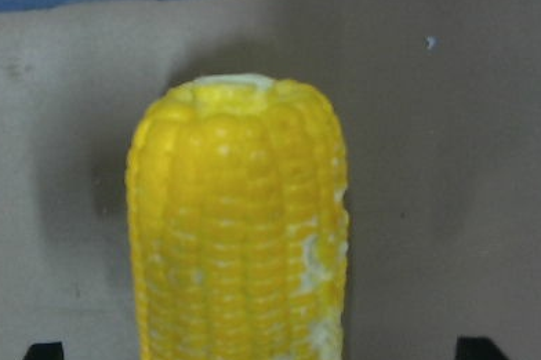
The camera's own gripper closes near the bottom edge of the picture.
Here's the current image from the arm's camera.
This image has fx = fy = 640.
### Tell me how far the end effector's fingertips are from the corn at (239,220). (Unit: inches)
2.0 in

